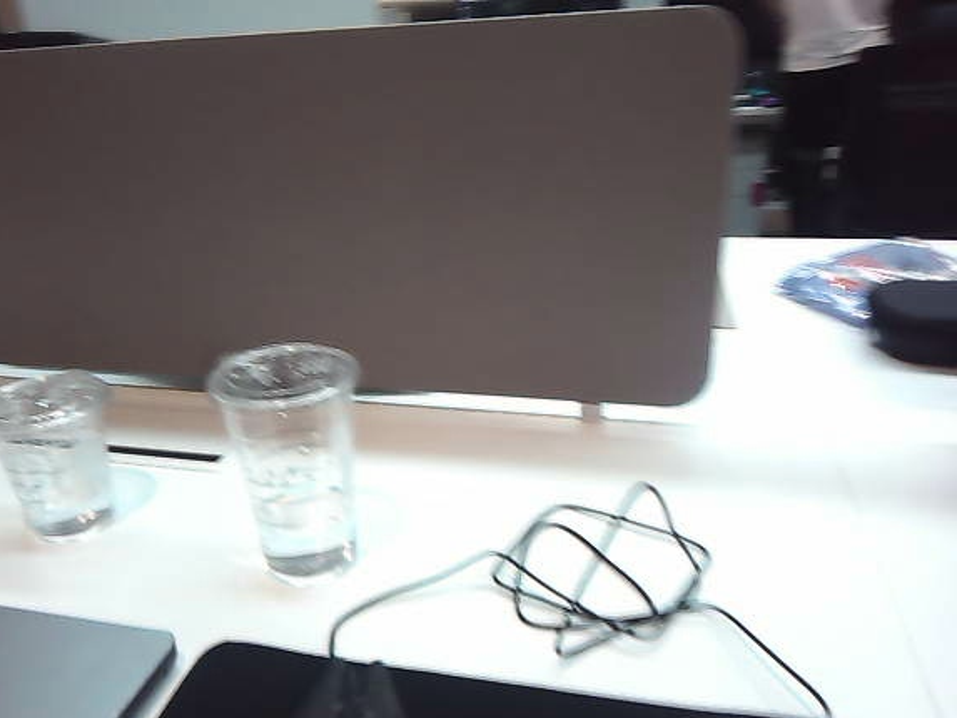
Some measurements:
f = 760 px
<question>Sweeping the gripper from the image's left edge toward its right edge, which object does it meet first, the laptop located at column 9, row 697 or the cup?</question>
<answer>the laptop</answer>
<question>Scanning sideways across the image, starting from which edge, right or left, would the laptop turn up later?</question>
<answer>right</answer>
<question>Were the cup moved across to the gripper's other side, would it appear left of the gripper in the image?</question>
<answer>no</answer>
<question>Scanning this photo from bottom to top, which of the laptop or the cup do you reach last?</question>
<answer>the cup</answer>
